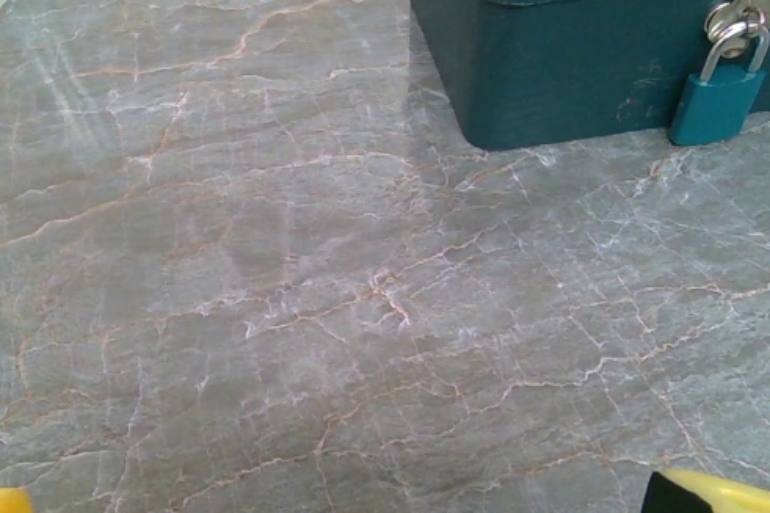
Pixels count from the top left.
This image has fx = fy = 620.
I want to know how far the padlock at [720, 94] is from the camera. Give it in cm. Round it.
21 centimeters from the camera.
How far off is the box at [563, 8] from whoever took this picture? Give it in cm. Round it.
Depth: 19 centimeters.
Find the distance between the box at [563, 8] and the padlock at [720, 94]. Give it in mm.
Around 69 millimeters.
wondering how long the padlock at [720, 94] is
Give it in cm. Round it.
About 4 centimeters.
